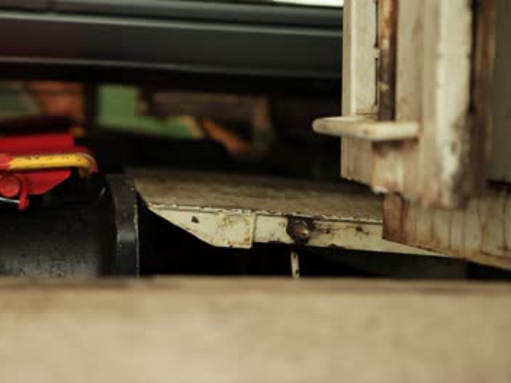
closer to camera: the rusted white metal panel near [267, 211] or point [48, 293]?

point [48, 293]

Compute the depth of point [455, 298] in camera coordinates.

7.3 feet

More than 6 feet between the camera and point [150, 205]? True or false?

true

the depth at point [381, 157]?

7.9 feet

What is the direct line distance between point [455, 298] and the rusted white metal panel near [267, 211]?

2.0 feet

